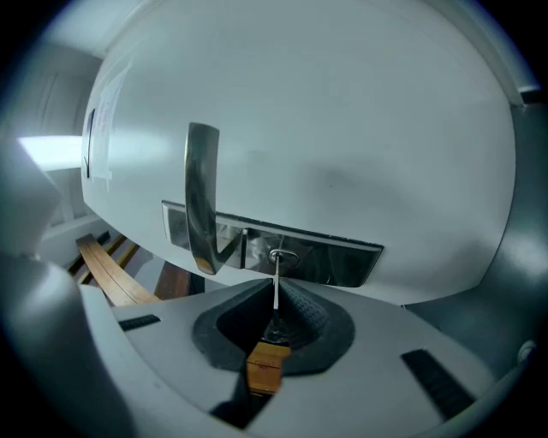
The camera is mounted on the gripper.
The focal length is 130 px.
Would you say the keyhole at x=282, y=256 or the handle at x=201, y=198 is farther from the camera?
the keyhole

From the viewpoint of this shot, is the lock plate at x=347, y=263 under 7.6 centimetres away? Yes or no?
no

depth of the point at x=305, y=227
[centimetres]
around 15.2 centimetres

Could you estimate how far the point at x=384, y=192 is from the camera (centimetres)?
around 12.4 centimetres

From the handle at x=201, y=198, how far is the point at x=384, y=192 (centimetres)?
around 19.0 centimetres

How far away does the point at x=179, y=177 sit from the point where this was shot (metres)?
around 0.156 metres

